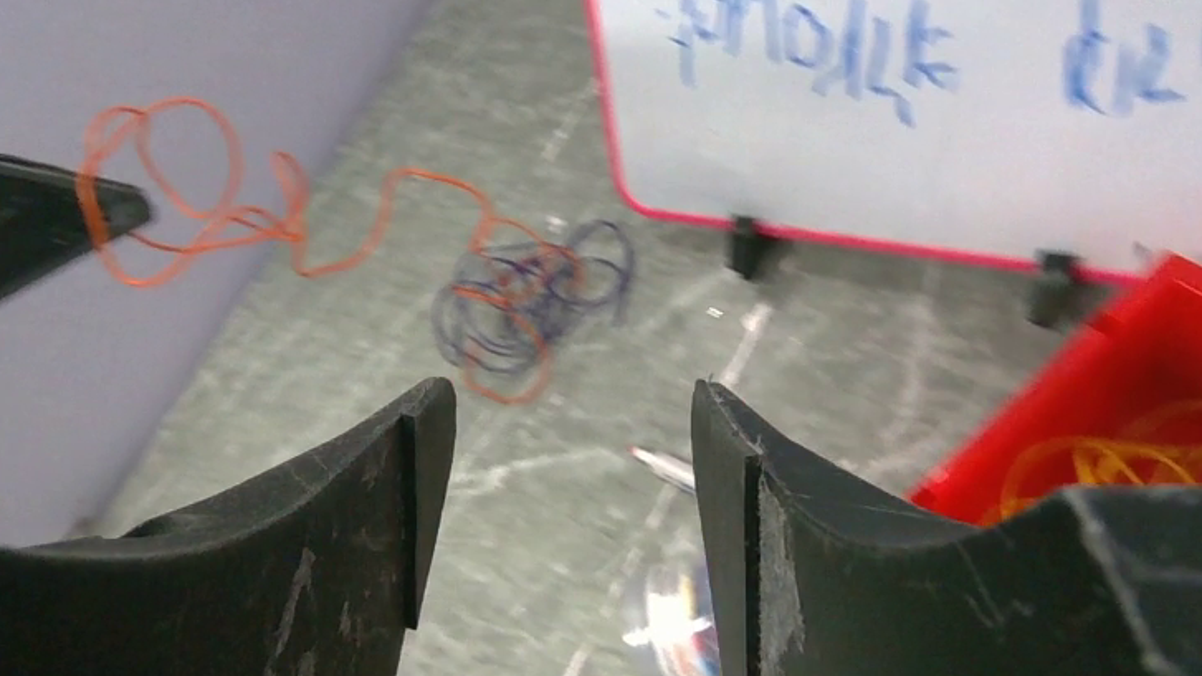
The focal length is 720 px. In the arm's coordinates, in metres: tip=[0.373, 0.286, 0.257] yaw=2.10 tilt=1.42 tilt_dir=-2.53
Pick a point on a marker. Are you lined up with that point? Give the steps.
Marker: pixel (667, 466)
Spot straight below the gripper: (846, 579)
Offset right in the image ≈ -0.084 m
Offset up in the image ≈ 0.064 m
Image right, in the arm's axes = (cos(yaw), sin(yaw)) = (cos(2.10), sin(2.10)) = (-0.505, 0.863)
Image up, in the arm's axes = (-sin(yaw), cos(yaw)) = (-0.863, -0.505)
Move = offset right × image right + offset up × image up = -0.084 × (-0.505, 0.863) + 0.064 × (-0.863, -0.505) = (-0.013, -0.105) m
New position = tip + move = (0.373, 0.286) + (-0.013, -0.105) = (0.360, 0.181) m
Distance to move = √((-0.013)² + (-0.105)²) = 0.106 m
Lined up (within 0.02 m)? 0.106 ≥ 0.02, so no
